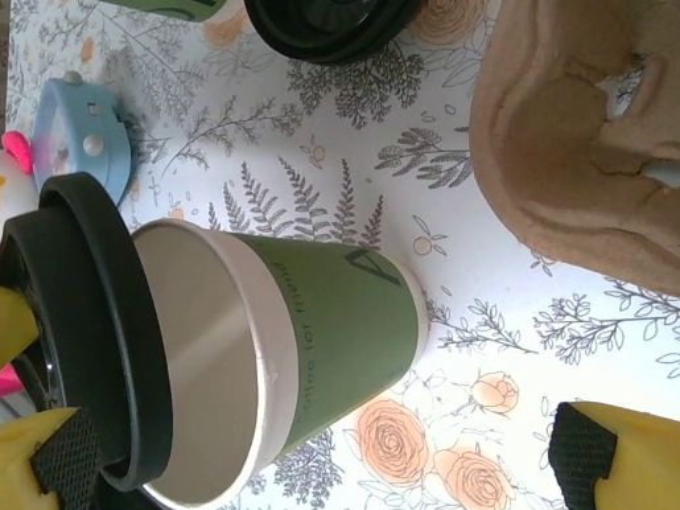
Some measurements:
Q: A gripper heading camera-right to come level with the brown pulp carrier at (619, 114) halts here. Which error is this, stopped short or overshot?
A: Stopped short.
Q: On a mirror-reversed display of this view, which side of the takeout coffee cup at (343, 324) would the brown pulp carrier at (619, 114) show up on, left or right?
A: Left.
